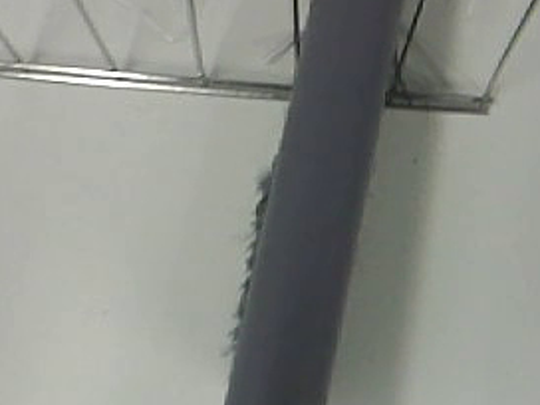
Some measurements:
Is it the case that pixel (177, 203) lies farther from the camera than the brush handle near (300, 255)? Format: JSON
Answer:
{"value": true}
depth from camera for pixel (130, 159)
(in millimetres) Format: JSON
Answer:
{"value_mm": 401}
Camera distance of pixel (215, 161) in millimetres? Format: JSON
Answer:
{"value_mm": 399}
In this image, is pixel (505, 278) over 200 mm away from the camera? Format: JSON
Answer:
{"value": true}
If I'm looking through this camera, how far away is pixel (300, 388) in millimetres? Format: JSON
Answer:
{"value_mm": 267}
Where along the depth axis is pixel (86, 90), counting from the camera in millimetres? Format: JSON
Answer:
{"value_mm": 407}
